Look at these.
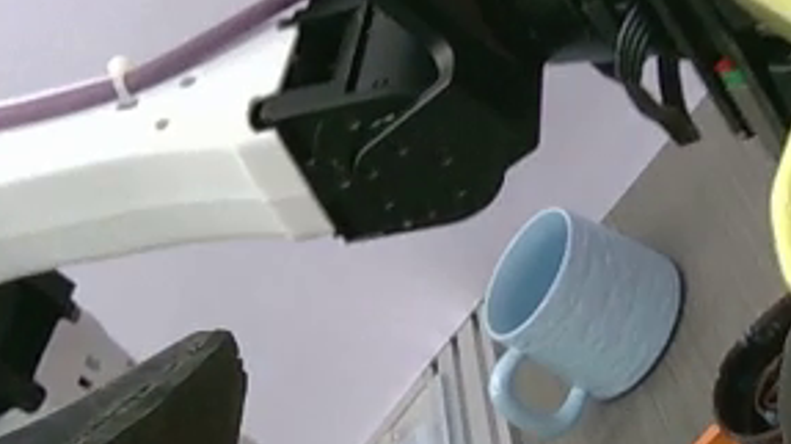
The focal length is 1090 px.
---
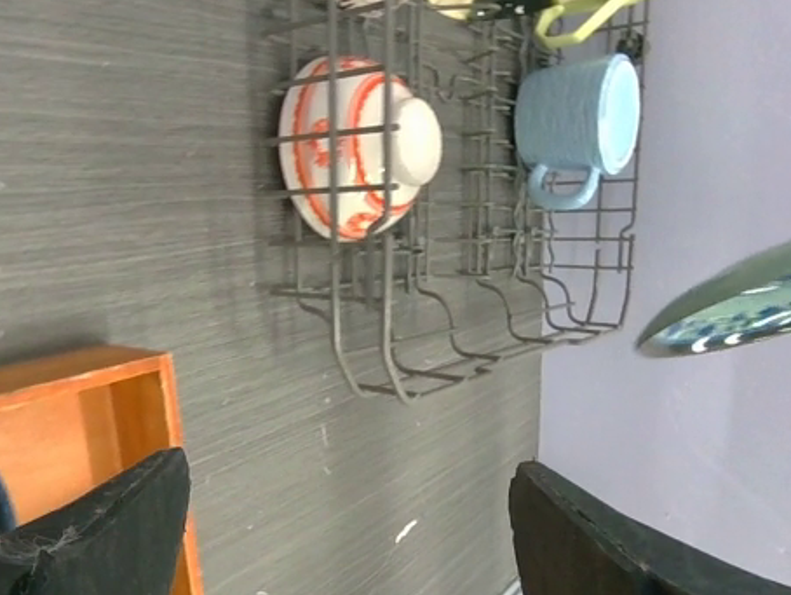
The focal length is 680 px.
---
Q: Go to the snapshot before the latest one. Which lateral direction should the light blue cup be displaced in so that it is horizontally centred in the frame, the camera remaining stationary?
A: left
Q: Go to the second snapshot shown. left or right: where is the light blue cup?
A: right
